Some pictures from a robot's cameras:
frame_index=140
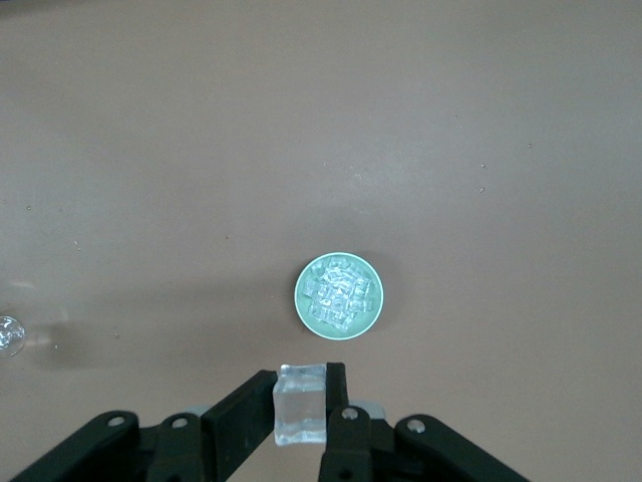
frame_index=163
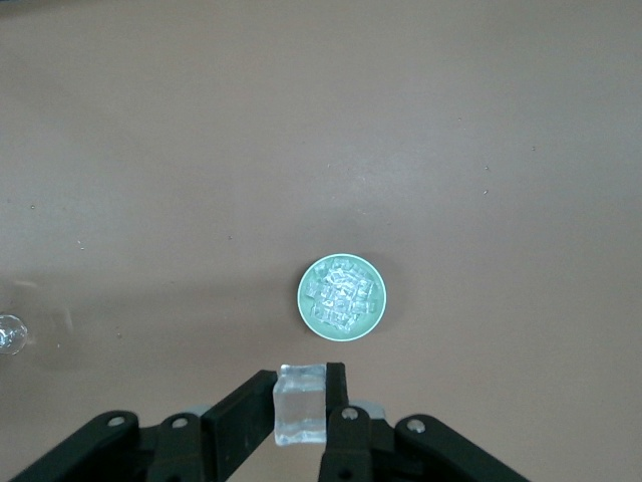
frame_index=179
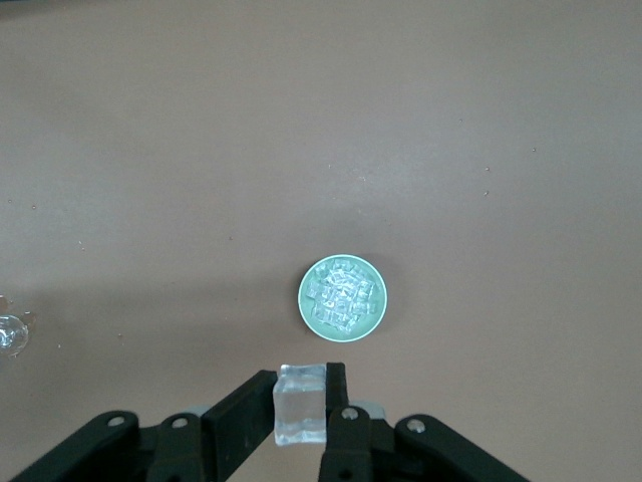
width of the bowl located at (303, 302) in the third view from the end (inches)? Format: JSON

{"result_in": 5.3}

